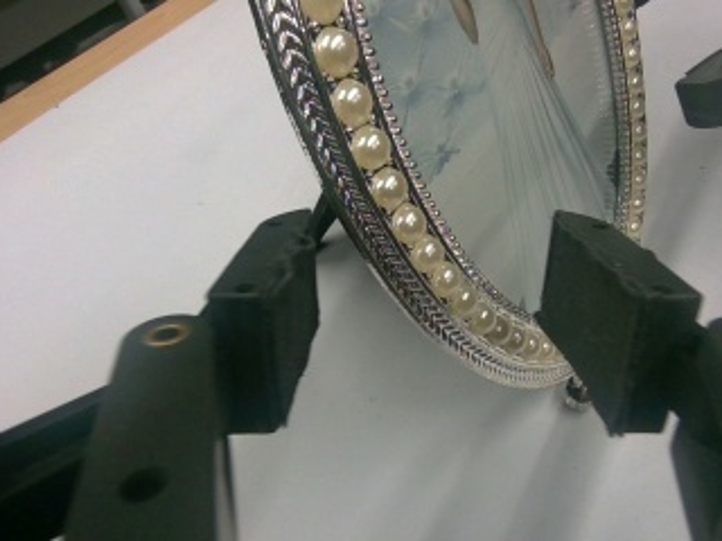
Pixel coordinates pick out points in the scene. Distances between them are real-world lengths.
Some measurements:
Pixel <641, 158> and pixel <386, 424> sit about 121 mm from each other.
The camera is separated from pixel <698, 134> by 213 mm.
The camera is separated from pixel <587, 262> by 81 mm.
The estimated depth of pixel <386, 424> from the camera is 162 mm.
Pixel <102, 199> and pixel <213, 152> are 62 mm apart.
